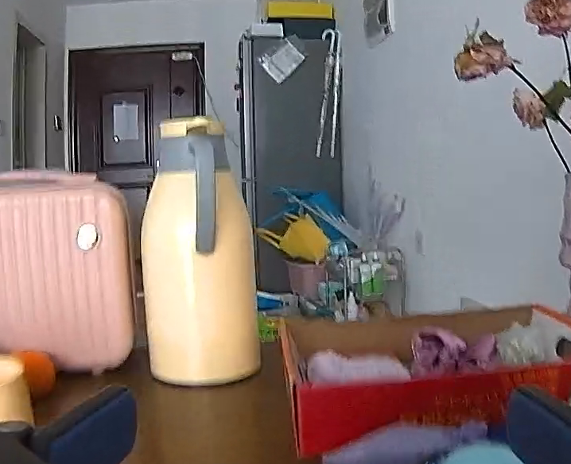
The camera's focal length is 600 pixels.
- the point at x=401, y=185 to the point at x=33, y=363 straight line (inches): 77
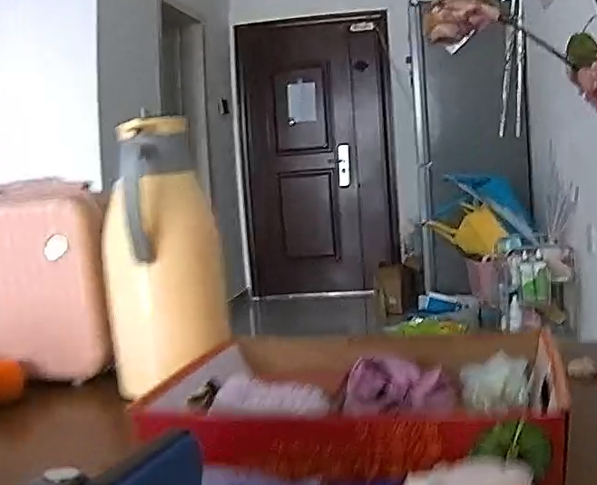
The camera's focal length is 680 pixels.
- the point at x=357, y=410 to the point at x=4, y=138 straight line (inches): 118
